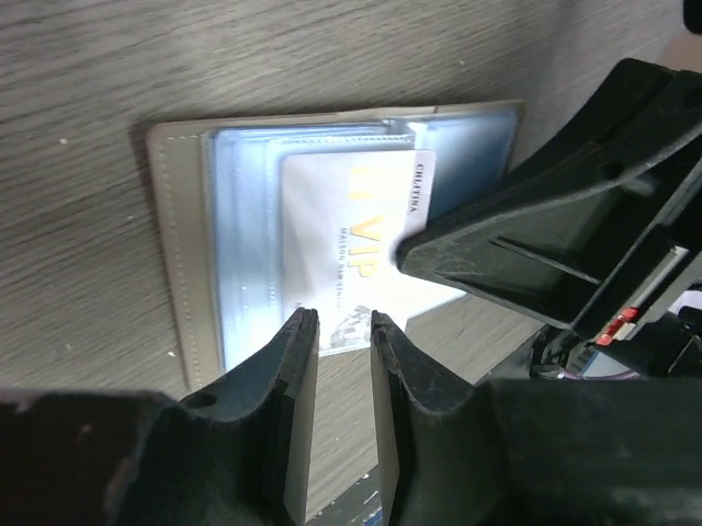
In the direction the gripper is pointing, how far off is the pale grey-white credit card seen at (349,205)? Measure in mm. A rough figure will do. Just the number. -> 32
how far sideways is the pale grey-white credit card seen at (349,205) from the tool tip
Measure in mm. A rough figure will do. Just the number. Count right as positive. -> 3
